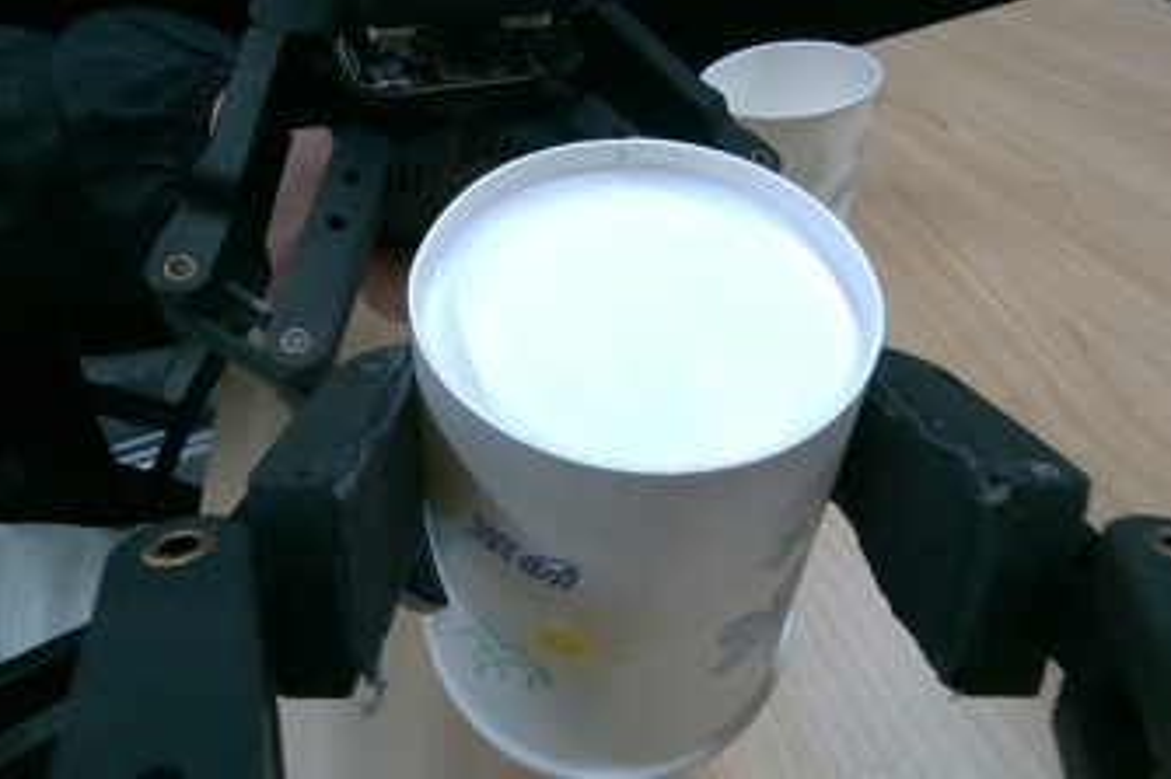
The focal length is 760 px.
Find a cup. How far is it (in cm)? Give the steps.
Position in the image: (648, 305)
Opposite edges: (428, 457), (840, 457)
Size in the image = 840 − 428 = 412 px
Physical size ≈ 4.5 cm
Distance = focal length × physical size ÷ size in the image = 760 × 4.5 ÷ 412 = 8.3 cm
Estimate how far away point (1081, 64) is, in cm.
43.3
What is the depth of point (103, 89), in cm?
23.2
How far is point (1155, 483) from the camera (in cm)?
23.8
